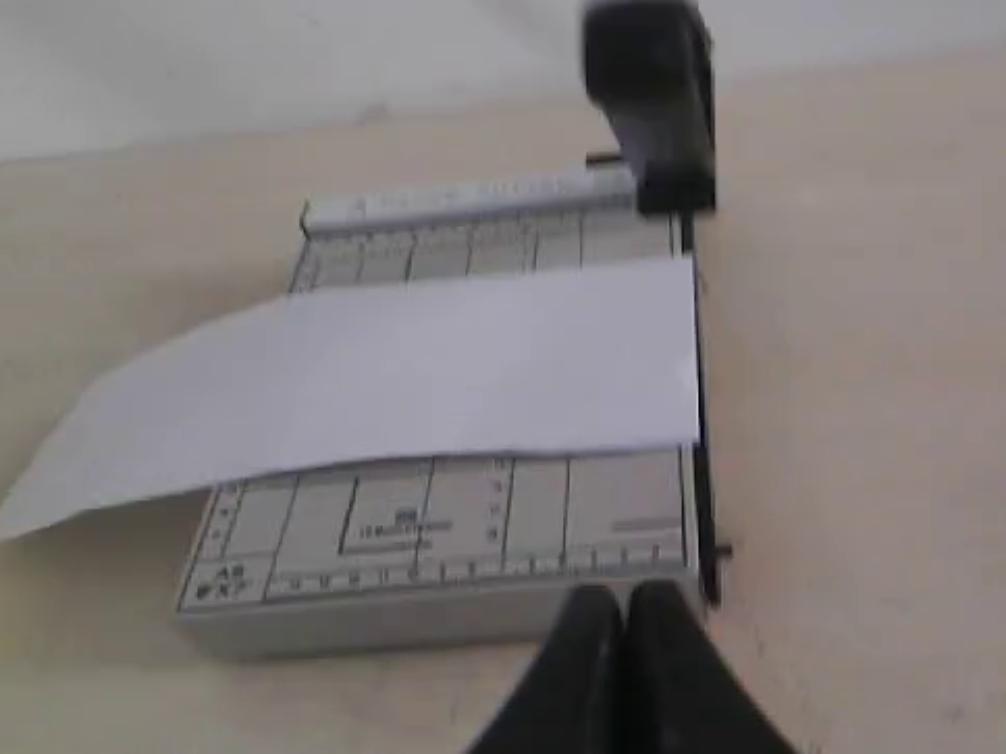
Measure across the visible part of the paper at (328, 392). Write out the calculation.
Actual size ≈ 27.0 cm
Edge pixels: (53, 433), (695, 338)
Size in pixels = √((695 - 53)² + (433 - 338)²) = 649 px
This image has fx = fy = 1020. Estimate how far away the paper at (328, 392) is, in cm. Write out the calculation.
Distance = focal length · actual size / size in pixels = 1020 · 27.0 / 649 = 42.4 cm
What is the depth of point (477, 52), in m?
0.597
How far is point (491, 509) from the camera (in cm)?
35.3
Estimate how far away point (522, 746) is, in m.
0.081
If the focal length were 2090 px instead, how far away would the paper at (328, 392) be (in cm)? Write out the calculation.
Distance = focal length · actual size / size in pixels = 2090 · 27.0 / 649 = 86.9 cm
